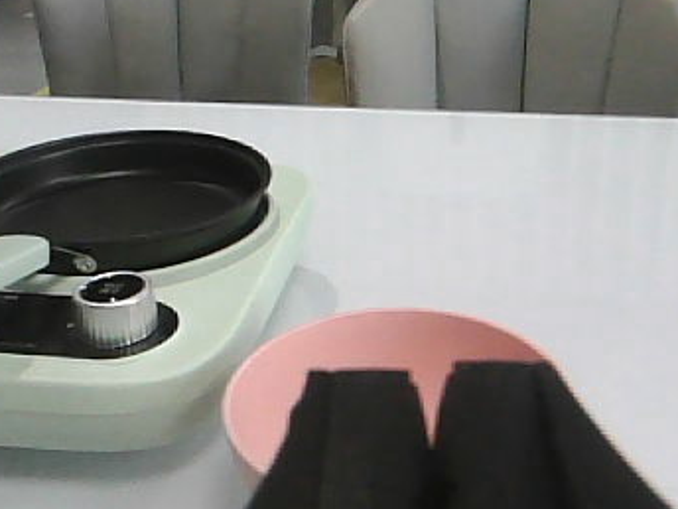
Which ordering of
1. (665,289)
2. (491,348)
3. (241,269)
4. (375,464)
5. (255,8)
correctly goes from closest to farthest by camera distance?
(375,464), (491,348), (241,269), (665,289), (255,8)

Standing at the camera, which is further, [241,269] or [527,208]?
[527,208]

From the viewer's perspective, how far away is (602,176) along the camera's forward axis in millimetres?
743

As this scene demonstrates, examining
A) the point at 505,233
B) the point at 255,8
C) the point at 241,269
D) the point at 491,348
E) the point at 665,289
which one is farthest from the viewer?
the point at 255,8

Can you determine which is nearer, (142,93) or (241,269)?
(241,269)

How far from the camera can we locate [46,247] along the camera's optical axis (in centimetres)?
42.8

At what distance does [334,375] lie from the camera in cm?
11.3

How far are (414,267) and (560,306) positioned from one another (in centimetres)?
9.7

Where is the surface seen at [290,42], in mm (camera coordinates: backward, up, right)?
(-1718, 378, -87)

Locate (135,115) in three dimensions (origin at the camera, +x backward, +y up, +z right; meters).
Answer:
(-0.906, 0.129, -0.188)

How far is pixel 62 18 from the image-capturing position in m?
1.69

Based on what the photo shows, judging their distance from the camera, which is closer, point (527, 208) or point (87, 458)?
point (87, 458)

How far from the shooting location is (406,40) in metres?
1.30

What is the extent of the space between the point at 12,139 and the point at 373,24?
573mm

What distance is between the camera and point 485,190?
0.72m

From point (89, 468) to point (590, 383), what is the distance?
239mm

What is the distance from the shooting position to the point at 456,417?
104 mm

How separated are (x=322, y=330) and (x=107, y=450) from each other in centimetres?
9.8

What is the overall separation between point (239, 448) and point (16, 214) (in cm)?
26.2

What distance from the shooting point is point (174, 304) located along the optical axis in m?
0.45

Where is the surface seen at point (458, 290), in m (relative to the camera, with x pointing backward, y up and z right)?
(-0.580, -0.022, 0.071)

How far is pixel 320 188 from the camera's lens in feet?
2.40

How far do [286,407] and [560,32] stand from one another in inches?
40.07
